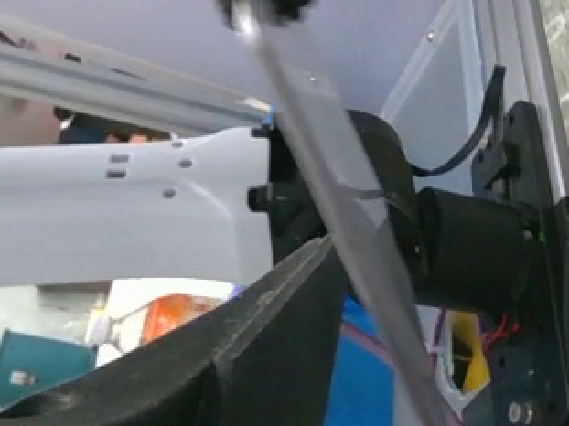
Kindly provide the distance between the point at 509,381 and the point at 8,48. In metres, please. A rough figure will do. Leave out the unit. 0.52
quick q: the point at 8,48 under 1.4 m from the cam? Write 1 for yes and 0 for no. 1
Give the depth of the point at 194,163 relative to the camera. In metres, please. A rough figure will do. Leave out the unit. 0.38
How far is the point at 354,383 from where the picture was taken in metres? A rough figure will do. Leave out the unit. 0.57
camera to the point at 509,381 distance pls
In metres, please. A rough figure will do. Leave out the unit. 0.41
